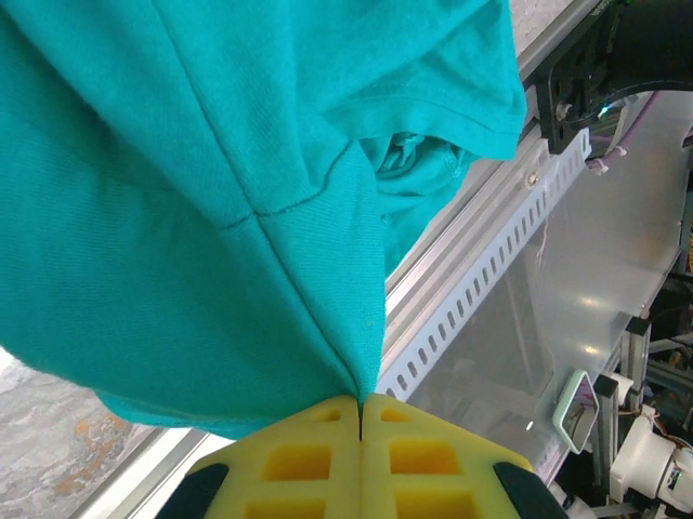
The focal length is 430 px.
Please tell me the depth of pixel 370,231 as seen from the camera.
Somewhere near 3.7 inches.
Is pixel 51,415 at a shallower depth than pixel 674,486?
Yes
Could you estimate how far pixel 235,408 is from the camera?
I'd estimate 3.8 inches.
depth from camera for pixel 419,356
It's 10.9 inches away.
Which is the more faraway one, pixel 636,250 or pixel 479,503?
Pixel 636,250 is deeper.
